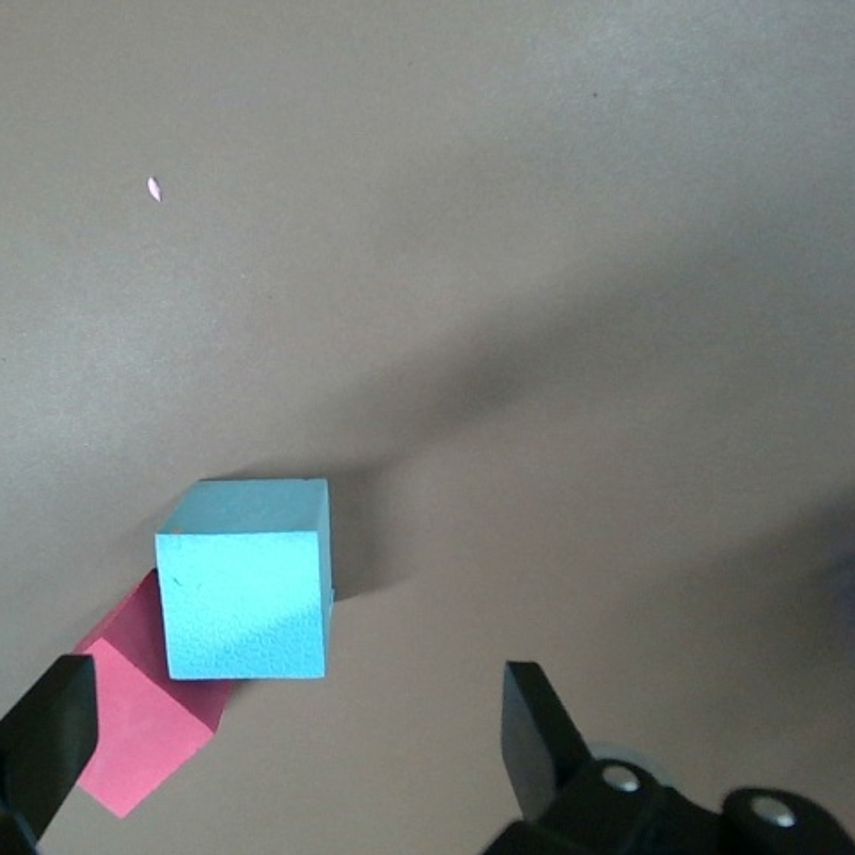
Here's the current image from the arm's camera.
[INFO] Image up/down needed from the tool axis for the blue block at (241, 544): up
[INFO] Image up/down needed from the tool axis for the pink block at (157, 720): down
[INFO] the blue block at (241, 544) lateral offset from the jaws: left 26 mm
[INFO] the pink block at (157, 720) sideways distance from gripper: left 63 mm
